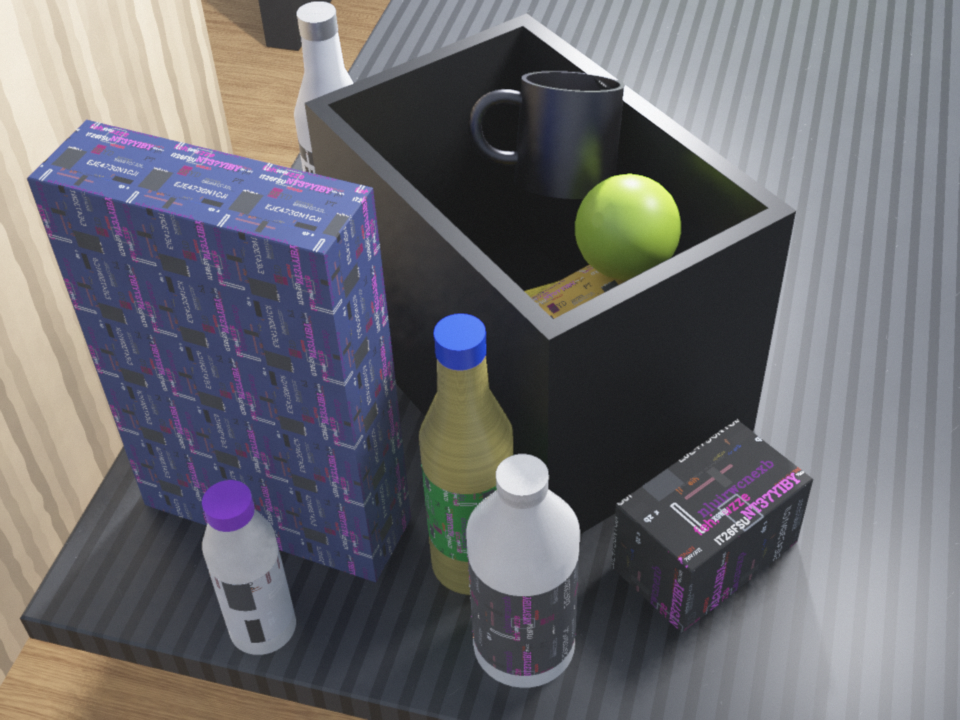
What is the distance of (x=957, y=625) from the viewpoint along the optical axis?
0.867 metres

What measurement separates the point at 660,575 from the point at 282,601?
25.2 cm

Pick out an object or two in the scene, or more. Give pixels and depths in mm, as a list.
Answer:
- bottle [246, 570]: 798 mm

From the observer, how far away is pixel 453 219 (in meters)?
1.083

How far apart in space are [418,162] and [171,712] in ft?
2.704

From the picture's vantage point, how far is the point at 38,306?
1.485 meters

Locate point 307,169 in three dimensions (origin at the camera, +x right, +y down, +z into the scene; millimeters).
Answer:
(-146, -162, 1085)

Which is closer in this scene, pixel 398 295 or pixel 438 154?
pixel 398 295

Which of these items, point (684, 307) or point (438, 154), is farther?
point (438, 154)

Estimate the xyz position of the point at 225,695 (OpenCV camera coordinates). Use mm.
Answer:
(-305, 401, 1530)

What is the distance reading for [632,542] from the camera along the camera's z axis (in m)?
0.863

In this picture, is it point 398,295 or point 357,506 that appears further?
point 398,295

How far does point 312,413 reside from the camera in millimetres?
789

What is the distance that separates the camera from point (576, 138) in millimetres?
894

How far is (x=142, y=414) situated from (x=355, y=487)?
0.527ft

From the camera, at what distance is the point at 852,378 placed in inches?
40.37

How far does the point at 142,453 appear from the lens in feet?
2.972

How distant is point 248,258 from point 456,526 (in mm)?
240
